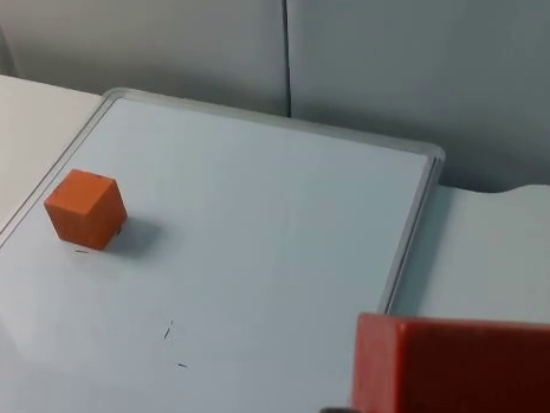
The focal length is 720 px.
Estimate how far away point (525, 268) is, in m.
0.66
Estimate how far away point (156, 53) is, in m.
0.85
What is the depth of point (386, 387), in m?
0.10
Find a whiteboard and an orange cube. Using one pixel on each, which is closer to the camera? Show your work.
Whiteboard: pixel (140, 384), depth: about 59.7 cm
Orange cube: pixel (84, 206), depth: about 66.1 cm
Compare the depths: 59.7 < 66.1
Closer: whiteboard
